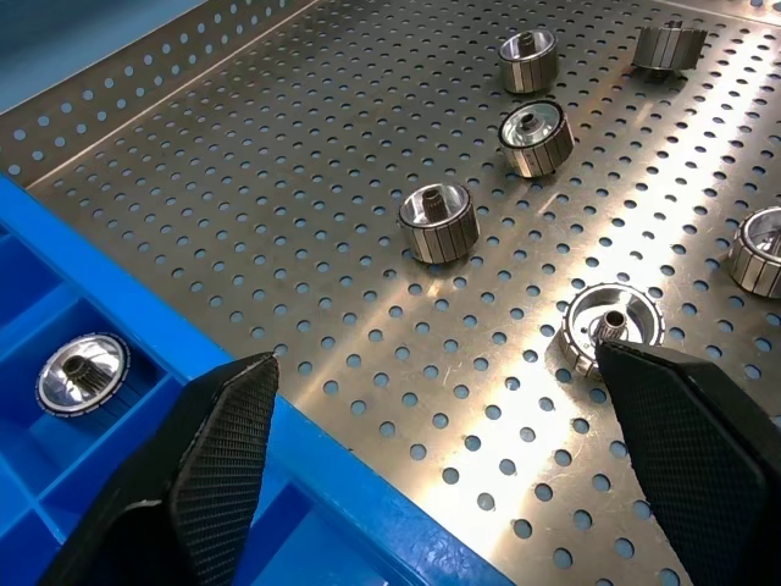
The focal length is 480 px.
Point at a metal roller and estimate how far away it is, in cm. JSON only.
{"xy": [535, 134], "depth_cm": 25.9}
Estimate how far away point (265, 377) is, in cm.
9.8
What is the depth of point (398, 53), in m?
0.343
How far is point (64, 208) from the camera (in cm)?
28.6
